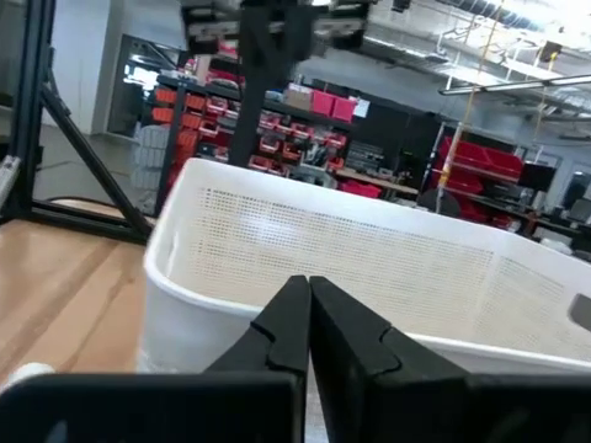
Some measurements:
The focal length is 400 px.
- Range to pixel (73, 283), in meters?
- 0.49 metres.
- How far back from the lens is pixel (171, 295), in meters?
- 0.13 metres.
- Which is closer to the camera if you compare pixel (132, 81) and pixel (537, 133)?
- Pixel (132, 81).
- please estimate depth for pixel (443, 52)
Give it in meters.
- 4.29 metres.
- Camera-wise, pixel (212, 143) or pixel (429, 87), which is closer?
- Pixel (212, 143).
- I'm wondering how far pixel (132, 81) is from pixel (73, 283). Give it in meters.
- 4.29 metres.
